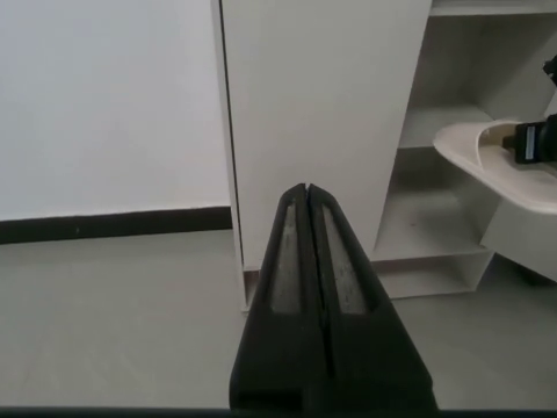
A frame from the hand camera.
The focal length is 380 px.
point (219, 40) camera range: 0.38 m.
point (28, 33)/point (161, 152) farther from lens: Point (161, 152).
point (454, 370) z distance from camera: 0.61 m.
farther from viewpoint point (195, 286) vs point (98, 91): Point (195, 286).
camera-to-point (59, 23) distance: 0.56 m.
